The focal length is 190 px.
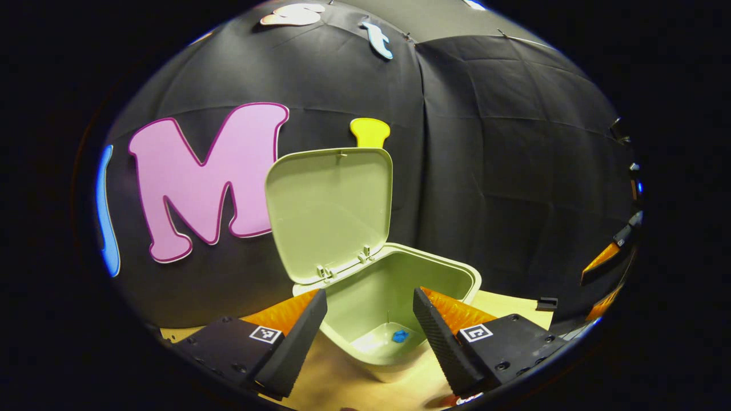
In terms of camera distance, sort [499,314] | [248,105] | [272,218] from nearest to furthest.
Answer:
[272,218] < [248,105] < [499,314]

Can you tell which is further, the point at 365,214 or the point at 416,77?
the point at 416,77

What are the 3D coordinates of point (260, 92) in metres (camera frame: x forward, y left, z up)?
(0.235, 0.203, 0.259)

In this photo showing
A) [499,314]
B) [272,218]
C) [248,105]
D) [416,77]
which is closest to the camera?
[272,218]

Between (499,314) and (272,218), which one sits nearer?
(272,218)

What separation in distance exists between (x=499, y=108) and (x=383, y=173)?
29.09 inches

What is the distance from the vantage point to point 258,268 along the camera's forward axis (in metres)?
0.345

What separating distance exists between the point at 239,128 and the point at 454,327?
0.400 meters

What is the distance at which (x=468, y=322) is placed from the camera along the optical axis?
7.7 cm

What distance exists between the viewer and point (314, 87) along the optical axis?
1.026 feet

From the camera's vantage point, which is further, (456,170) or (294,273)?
(456,170)

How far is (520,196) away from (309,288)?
80.4 cm

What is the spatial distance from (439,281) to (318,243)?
195 mm

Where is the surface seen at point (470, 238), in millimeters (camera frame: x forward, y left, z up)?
(752, -491, -148)

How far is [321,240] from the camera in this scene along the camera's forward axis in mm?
233

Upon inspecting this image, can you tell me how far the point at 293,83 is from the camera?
0.900ft

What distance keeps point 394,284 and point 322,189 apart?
10.16 inches

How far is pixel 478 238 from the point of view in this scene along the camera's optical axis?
2.382 feet

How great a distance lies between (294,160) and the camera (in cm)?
17.8

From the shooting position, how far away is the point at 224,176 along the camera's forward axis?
24.5 cm

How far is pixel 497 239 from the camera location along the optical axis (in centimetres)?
65.3

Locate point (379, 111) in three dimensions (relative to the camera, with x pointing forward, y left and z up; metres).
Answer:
(0.465, -0.040, 0.331)

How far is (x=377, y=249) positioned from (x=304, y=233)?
0.135 m
